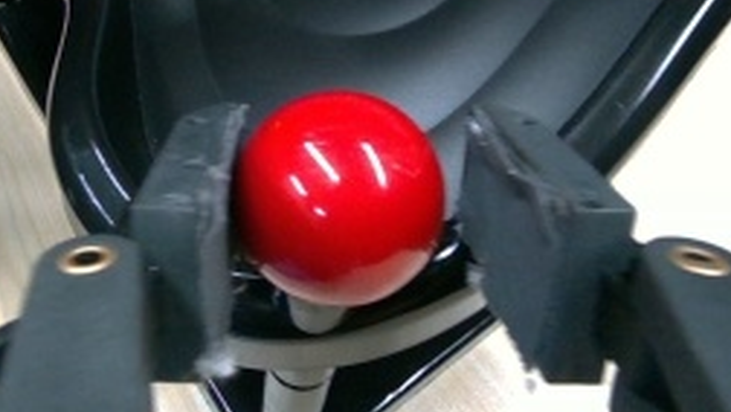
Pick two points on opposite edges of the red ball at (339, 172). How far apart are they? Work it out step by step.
Physical span ≈ 3.0 cm
Opposite edges: (339, 91), (339, 306)
Apparent span = 306 - 91 = 215 px
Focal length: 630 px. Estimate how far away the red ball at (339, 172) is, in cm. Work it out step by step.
Distance = focal length × physical span / apparent span = 630 × 3.0 / 215 = 8.8 cm
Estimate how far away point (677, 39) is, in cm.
12.3
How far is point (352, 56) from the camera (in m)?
0.155
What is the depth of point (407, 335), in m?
0.095
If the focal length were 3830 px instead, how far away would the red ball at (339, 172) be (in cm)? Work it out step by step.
Distance = focal length × physical span / apparent span = 3830 × 3.0 / 215 = 53.4 cm
